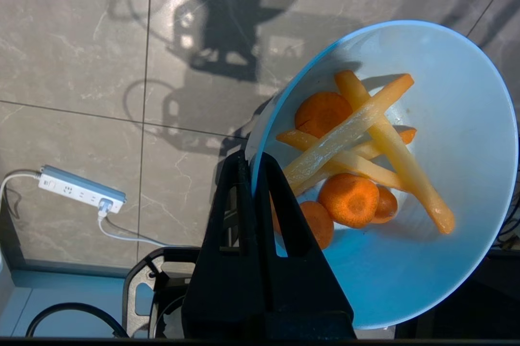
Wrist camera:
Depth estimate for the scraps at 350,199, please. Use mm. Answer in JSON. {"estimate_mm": 156}
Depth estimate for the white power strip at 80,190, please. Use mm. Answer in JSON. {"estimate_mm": 794}
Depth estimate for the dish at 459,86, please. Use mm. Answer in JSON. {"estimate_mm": 138}
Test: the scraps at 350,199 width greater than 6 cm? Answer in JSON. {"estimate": false}
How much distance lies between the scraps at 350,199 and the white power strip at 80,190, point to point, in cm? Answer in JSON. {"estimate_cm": 76.5}
